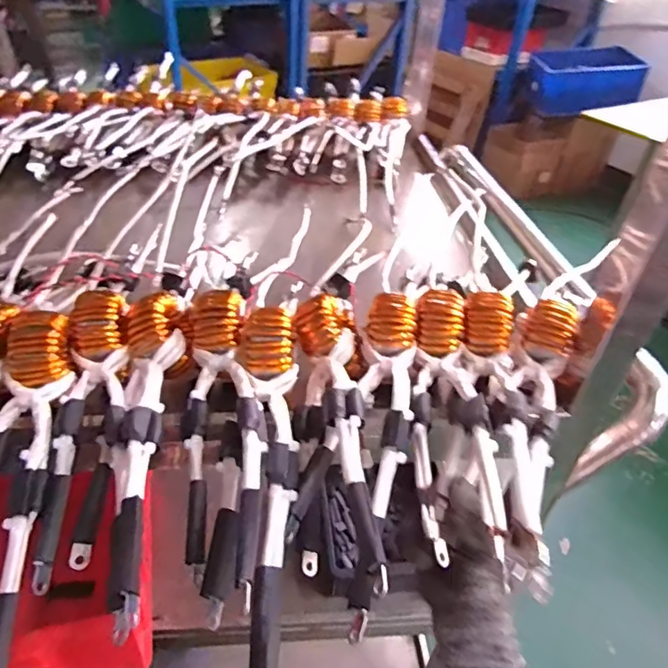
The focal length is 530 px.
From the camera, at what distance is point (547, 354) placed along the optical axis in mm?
470

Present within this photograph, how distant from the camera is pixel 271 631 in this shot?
0.302 meters

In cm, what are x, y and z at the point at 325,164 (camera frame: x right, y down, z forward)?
(-1.6, -29.2, 92.5)

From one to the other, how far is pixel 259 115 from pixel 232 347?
0.601 m

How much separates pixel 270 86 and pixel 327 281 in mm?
2394

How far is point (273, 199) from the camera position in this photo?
0.873m

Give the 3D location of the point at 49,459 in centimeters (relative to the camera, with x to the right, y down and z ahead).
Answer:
(-20.8, 9.2, 37.2)

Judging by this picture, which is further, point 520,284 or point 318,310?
point 520,284

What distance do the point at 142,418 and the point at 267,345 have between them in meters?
0.118

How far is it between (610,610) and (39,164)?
1609mm

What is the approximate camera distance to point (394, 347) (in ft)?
1.539

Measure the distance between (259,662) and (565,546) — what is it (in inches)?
52.34

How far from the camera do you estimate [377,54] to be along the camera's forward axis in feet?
8.616

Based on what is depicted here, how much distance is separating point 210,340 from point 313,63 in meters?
2.475

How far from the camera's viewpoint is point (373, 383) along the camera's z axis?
447 millimetres

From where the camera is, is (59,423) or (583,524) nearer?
(59,423)

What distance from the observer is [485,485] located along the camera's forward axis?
34.3 cm

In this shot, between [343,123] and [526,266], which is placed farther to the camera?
[343,123]

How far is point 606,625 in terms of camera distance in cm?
133.0

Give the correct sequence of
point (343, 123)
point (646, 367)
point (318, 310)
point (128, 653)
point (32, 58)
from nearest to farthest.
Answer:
point (318, 310), point (646, 367), point (128, 653), point (343, 123), point (32, 58)

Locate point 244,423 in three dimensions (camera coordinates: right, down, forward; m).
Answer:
(-0.063, 0.064, 0.367)

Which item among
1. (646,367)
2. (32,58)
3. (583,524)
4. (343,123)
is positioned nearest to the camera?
(646,367)

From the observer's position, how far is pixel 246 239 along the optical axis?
78.0 cm
